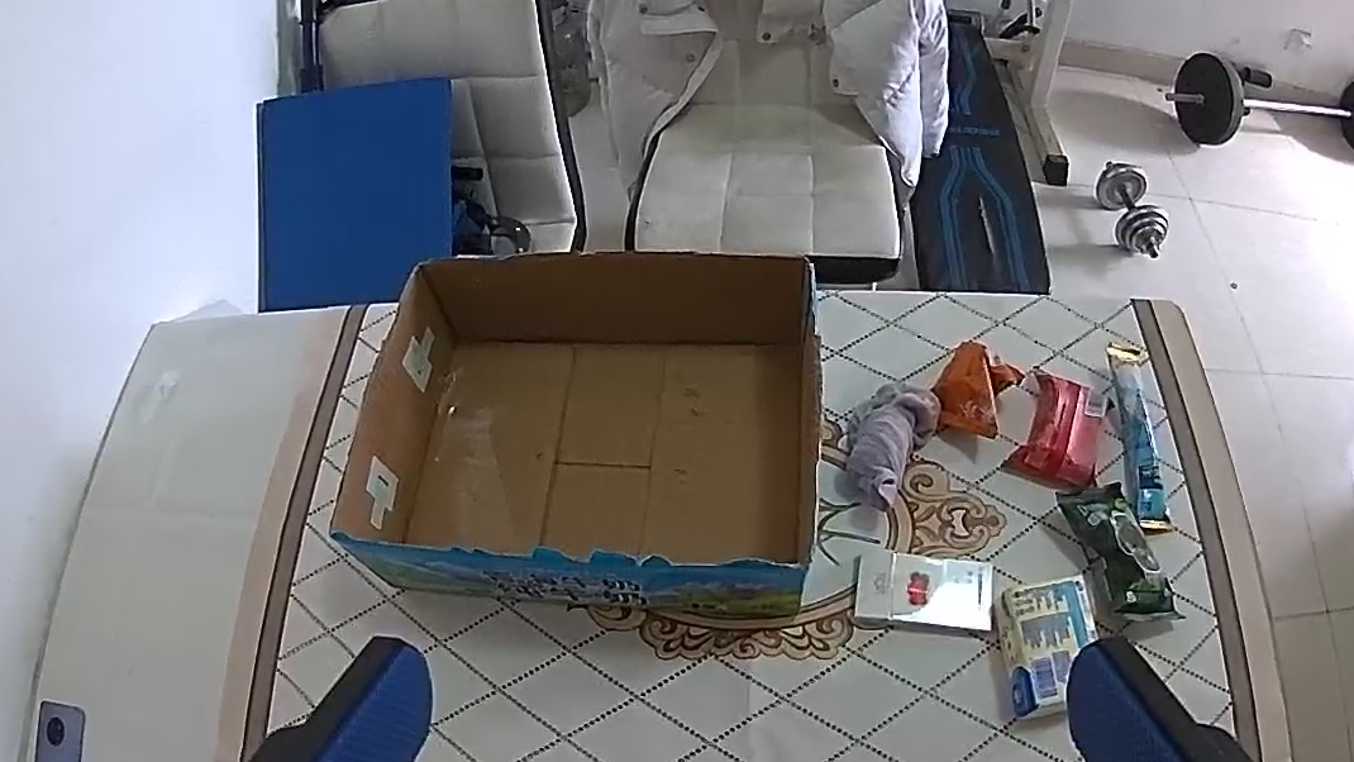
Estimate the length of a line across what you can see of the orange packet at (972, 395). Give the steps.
Actual size ≈ 7.4 cm
Edges: (955, 432), (993, 353)
Size in pixels = √((993 - 955)² + (432 - 353)²) = 88 px
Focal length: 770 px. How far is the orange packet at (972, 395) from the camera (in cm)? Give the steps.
Distance from the camera = focal length × actual size / size in pixels = 770 × 7.4 / 88 = 64.8 cm
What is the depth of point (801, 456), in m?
0.600
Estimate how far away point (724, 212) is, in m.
1.217
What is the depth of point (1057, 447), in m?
0.605
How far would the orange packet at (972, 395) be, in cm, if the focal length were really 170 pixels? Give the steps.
Distance from the camera = focal length × actual size / size in pixels = 170 × 7.4 / 88 = 14.3 cm
